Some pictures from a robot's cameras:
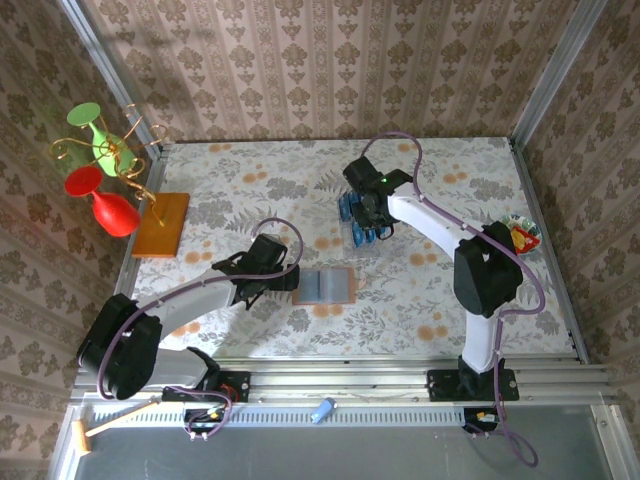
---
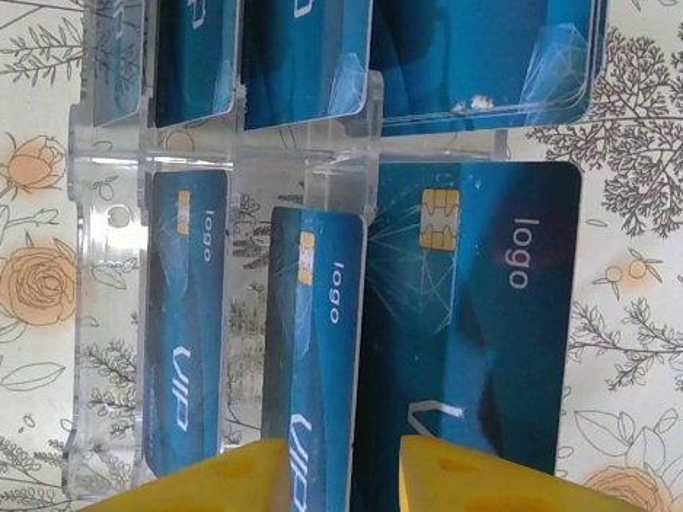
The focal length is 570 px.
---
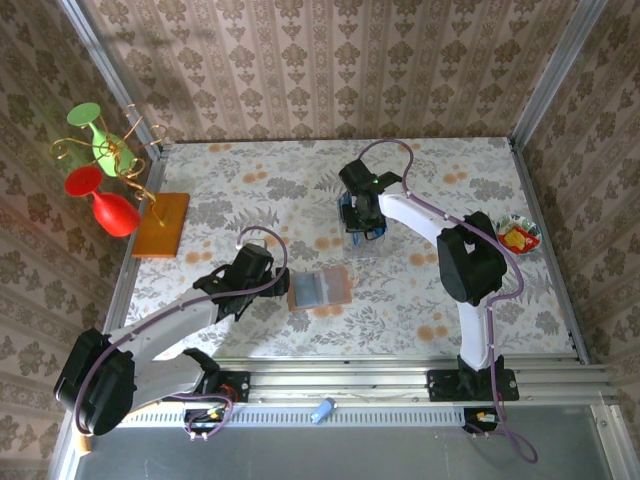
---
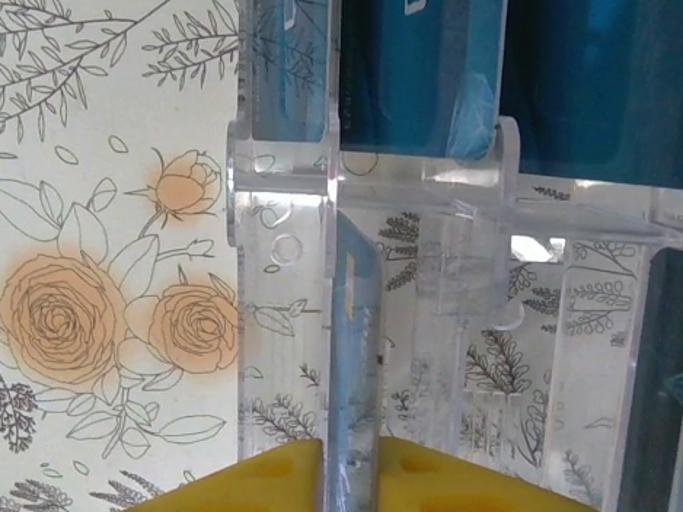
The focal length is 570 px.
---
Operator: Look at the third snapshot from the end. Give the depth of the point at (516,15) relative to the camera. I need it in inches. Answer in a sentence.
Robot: The distance from the camera to the point at (516,15) is 3.4 inches.
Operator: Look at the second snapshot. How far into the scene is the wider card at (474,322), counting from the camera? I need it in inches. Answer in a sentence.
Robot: Looking through the camera, the wider card at (474,322) is about 3.9 inches away.
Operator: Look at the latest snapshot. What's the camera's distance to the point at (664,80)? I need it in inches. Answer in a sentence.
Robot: From where the picture was taken, the point at (664,80) is about 2.4 inches away.
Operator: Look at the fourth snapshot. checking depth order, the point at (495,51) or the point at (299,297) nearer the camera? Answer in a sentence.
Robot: In the comparison between the point at (495,51) and the point at (299,297), the closer to the camera is the point at (495,51).
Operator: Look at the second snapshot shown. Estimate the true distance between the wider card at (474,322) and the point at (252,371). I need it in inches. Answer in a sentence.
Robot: The wider card at (474,322) and the point at (252,371) sit about 4.4 inches from each other.
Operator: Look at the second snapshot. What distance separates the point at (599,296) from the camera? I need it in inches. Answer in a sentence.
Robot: The depth of the point at (599,296) is 8.0 inches.
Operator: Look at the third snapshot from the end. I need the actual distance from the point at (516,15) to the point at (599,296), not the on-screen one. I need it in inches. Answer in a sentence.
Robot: The point at (516,15) and the point at (599,296) sit about 5.6 inches from each other.
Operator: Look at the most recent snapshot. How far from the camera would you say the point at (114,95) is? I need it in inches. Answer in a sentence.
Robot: Relative to the camera, the point at (114,95) sits at a depth of 5.9 inches.
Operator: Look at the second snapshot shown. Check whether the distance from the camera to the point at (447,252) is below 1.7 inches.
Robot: no
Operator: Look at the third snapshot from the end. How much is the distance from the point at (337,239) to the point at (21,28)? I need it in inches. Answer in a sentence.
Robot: In the real scene, the point at (337,239) and the point at (21,28) are separated by 5.6 inches, point to point.
